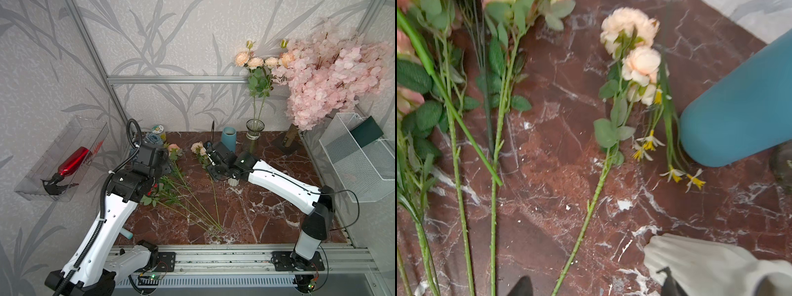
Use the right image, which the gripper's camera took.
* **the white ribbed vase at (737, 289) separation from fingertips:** 0.107 m.
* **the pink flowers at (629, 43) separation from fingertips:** 0.302 m.
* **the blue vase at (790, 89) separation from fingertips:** 0.209 m.
